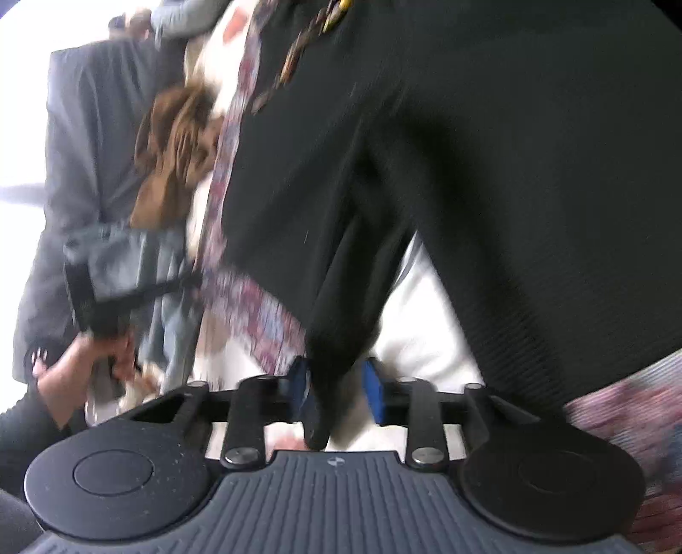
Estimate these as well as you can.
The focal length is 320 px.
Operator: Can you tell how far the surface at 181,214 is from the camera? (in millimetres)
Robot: Approximately 509 mm.
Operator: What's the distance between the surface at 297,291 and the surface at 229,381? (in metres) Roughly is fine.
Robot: Approximately 0.18 m.
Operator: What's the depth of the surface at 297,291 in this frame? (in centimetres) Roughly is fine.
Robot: Approximately 22 cm.
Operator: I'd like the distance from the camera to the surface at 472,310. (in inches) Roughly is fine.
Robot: Approximately 5 in.
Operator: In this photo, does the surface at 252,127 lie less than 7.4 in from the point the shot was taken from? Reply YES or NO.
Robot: NO.
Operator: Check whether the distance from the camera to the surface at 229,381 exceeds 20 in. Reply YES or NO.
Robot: NO.
